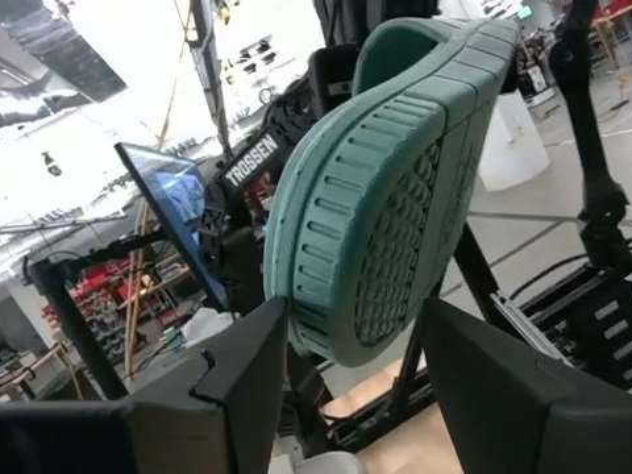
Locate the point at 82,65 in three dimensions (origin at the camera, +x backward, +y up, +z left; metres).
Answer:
(-3.347, 1.353, 1.840)

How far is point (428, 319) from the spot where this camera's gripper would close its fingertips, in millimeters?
19

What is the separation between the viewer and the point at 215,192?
562 mm

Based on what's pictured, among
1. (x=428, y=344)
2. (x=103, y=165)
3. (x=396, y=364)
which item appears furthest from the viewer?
(x=103, y=165)

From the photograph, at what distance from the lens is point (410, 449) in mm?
624

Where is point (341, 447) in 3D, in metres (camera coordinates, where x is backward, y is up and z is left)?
(-0.674, -0.335, -0.041)

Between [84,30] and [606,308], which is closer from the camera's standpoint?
[606,308]

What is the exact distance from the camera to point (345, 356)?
12.0cm

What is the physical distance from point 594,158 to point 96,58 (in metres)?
3.683

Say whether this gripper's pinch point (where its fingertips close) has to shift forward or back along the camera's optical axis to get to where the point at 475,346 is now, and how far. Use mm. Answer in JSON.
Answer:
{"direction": "back", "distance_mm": 32}

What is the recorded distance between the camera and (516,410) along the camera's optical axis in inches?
2.55

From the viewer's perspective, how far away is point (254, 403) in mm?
74

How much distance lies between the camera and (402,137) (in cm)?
10.6

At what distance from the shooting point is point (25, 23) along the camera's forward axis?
8.686 feet

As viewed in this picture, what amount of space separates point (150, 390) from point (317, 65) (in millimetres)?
302

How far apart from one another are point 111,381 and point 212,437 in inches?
44.60

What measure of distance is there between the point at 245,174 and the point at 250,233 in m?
0.106

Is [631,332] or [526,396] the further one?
[631,332]

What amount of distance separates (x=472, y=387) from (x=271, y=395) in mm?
39

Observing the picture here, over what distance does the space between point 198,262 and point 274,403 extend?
0.891 metres

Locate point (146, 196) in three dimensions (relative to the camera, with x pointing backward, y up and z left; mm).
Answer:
(-891, 84, 353)

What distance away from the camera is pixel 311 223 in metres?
0.105

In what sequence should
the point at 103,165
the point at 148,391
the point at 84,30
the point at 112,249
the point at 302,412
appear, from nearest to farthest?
the point at 148,391
the point at 302,412
the point at 112,249
the point at 84,30
the point at 103,165

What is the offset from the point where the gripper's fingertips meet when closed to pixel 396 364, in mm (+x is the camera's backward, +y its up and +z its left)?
(-744, -235, -152)

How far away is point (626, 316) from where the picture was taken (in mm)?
681

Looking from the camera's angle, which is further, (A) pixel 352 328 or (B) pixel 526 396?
(A) pixel 352 328

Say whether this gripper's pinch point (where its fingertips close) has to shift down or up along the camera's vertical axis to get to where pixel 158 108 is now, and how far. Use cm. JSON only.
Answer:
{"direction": "up", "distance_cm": 131.9}
